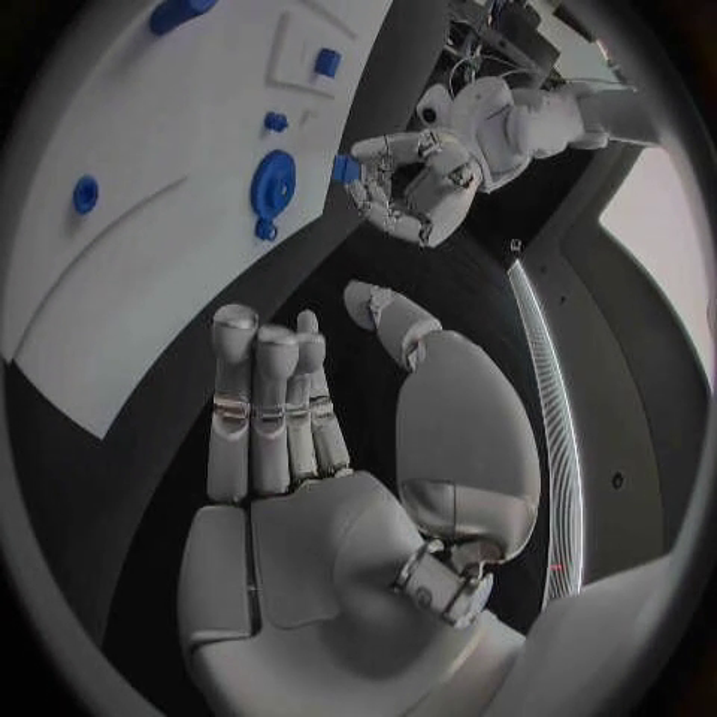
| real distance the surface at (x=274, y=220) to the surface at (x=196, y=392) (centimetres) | 19.8 |
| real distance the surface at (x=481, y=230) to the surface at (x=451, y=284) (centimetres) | 125.6 |
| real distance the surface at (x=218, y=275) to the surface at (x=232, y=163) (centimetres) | 8.8 |
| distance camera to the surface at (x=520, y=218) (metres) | 1.519 |
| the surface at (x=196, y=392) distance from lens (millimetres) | 215 |
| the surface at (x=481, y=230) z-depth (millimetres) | 1829 |
